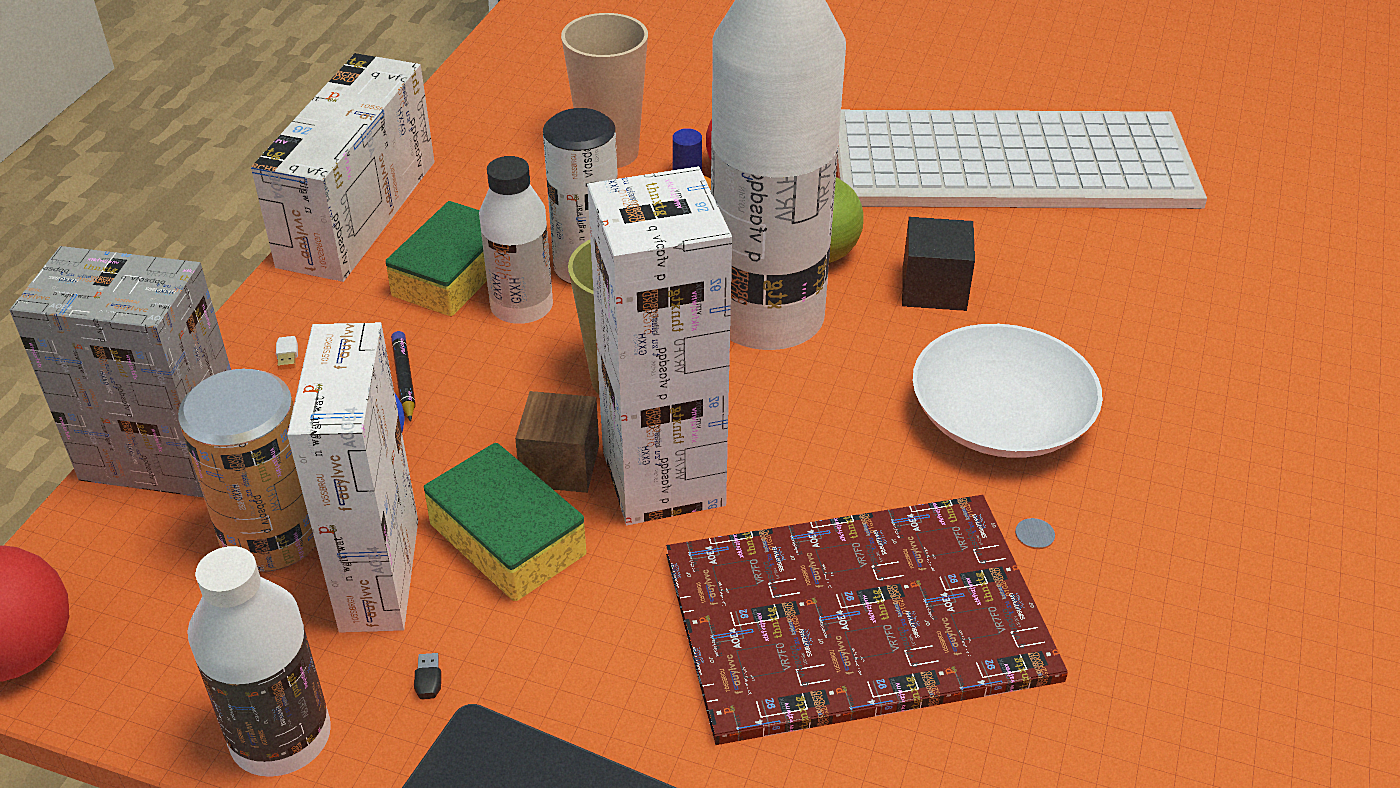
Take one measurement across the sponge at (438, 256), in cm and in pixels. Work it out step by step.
True size ≈ 6.6 cm
Opposite edges: (415, 233), (475, 292)
Size in pixels = √((475 − 415)² + (292 − 233)²) = 84 px
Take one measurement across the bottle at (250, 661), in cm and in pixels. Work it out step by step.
True size ≈ 5.6 cm
Opposite edges: (202, 678), (308, 643)
Size in pixels = √((308 − 202)² + (678 − 643)²) = 112 px
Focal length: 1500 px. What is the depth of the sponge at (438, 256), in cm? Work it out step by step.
Depth = focal length × true size / size in pixels = 1500 × 6.6 / 84 = 117.9 cm
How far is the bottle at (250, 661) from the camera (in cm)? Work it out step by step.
Depth = focal length × true size / size in pixels = 1500 × 5.6 / 112 = 75.0 cm
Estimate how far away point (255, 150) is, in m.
2.590
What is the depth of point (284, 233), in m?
1.151
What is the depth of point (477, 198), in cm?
125.0
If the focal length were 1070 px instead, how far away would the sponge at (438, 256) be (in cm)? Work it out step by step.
Depth = focal length × true size / size in pixels = 1070 × 6.6 / 84 = 84.1 cm
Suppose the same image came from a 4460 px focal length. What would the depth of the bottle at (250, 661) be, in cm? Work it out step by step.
Depth = focal length × true size / size in pixels = 4460 × 5.6 / 112 = 223.0 cm
